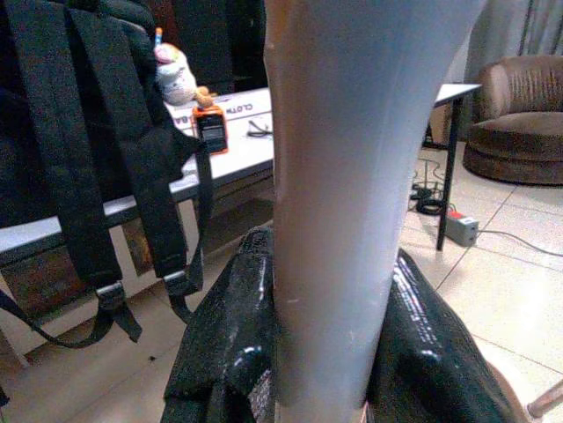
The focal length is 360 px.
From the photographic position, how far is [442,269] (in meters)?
1.243

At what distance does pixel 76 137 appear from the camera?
326mm

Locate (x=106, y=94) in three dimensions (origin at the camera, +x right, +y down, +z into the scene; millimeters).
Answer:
(-168, -110, 339)

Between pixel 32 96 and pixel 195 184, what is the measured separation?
9.12 inches

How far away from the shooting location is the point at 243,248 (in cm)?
7.6

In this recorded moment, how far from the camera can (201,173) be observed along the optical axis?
0.516 m

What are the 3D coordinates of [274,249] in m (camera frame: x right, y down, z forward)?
(-0.002, 0.007, 0.064)

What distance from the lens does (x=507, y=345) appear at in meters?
0.951

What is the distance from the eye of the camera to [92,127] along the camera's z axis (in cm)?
35.9

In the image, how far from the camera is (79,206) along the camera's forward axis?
1.115 feet

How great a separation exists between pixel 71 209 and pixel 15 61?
0.136m

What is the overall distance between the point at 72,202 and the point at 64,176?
2.5 centimetres

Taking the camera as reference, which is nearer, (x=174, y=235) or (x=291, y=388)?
(x=291, y=388)

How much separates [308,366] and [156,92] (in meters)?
0.477

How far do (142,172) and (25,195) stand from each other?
138 millimetres

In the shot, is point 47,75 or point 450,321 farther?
point 47,75

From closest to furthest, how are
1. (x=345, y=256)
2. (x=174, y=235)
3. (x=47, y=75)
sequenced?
(x=345, y=256)
(x=47, y=75)
(x=174, y=235)

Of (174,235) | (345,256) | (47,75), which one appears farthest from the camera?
(174,235)

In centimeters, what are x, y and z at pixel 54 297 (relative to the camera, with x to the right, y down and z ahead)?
(-65.9, 24.9, 102.7)

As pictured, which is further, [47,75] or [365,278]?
[47,75]

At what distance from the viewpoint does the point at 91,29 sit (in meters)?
0.325

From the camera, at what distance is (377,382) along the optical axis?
6.5 centimetres

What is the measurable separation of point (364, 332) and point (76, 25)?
373mm
